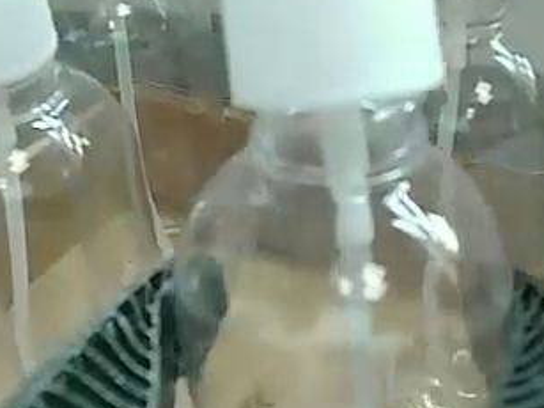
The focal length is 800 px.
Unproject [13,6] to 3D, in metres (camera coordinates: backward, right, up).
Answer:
(-0.117, -0.038, 0.029)

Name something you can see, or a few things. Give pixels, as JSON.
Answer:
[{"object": "held bottle", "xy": [342, 226]}]

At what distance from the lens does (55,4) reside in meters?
0.175

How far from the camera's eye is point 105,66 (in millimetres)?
180

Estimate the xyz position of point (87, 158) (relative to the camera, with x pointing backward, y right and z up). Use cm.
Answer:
(-14.0, -3.2, 0.8)

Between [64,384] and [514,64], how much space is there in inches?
3.50

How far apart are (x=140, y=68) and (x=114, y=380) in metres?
0.103

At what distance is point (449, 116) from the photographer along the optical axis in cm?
14.1

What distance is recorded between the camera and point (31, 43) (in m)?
0.122

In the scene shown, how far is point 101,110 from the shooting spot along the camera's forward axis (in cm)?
14.4

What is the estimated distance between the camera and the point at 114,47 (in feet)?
0.580

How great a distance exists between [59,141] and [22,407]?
53 mm

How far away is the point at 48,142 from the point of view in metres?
0.133

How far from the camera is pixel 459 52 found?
5.30 inches
